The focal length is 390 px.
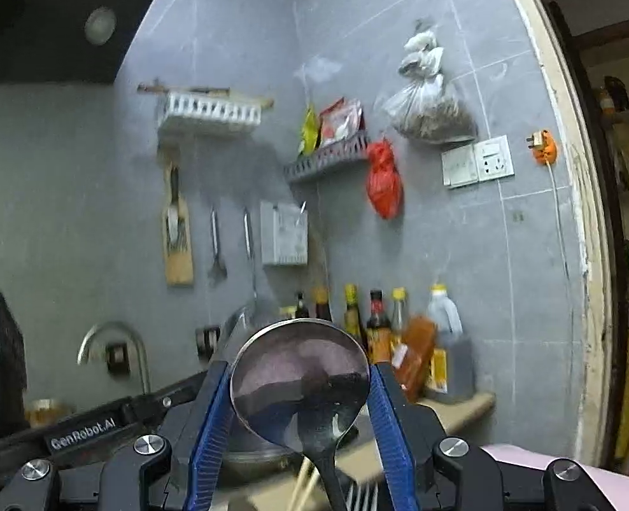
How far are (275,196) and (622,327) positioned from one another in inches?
55.10

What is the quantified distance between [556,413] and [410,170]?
2.133 feet

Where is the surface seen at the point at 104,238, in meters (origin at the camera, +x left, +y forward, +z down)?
(0.474, 0.796, -0.041)

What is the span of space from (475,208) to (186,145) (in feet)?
2.342

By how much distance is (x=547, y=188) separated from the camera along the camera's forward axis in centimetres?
66.3

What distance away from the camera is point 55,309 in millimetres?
710

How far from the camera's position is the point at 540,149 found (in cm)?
64.9

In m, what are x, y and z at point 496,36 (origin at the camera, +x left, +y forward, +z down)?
(-0.404, 0.696, -0.482)

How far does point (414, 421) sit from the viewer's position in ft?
0.273

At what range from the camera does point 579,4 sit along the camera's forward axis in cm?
133.7

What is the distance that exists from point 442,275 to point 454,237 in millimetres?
91

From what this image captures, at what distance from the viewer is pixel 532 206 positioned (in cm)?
69.1

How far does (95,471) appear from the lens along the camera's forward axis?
62 mm

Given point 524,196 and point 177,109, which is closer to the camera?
point 524,196

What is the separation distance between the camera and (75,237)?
755mm

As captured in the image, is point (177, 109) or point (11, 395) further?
point (177, 109)

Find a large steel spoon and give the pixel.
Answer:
(300, 378)

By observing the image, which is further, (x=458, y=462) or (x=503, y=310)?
(x=503, y=310)
